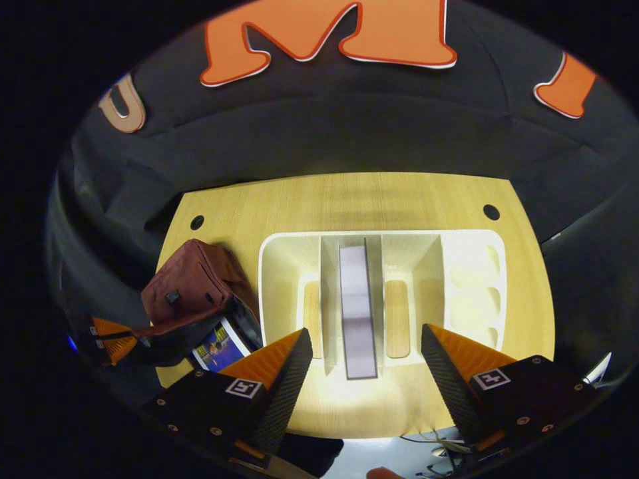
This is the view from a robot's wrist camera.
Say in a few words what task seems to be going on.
Possibly putting books into a desktop organizer

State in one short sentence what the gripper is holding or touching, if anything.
The gripper doesn't appear to be holding anything.

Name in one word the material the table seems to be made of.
Wood

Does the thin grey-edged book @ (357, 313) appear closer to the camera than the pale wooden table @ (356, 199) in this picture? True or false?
True

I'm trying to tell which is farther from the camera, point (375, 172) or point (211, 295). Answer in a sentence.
Checking point (375, 172) against point (211, 295), the farther from the camera turns out to be point (375, 172).

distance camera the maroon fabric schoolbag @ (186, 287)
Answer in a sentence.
The range from the camera to the maroon fabric schoolbag @ (186, 287) is 38.8 centimeters.

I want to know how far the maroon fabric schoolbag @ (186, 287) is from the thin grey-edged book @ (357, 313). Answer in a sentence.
The segment joining the maroon fabric schoolbag @ (186, 287) and the thin grey-edged book @ (357, 313) has a length of 37.8 centimeters.

